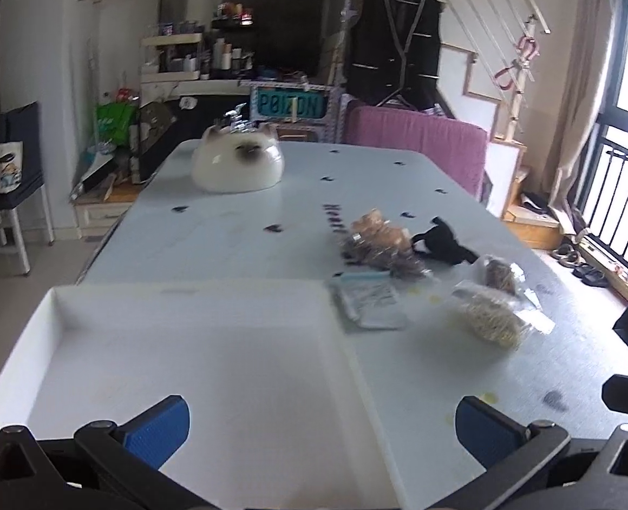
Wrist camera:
The camera sees point 211,1 at a depth of 199 centimetres.
The 3D distance between point 15,225 and point 211,1 comes to 163 centimetres.
From the viewpoint of this photo, point 15,225 is 160 centimetres away.
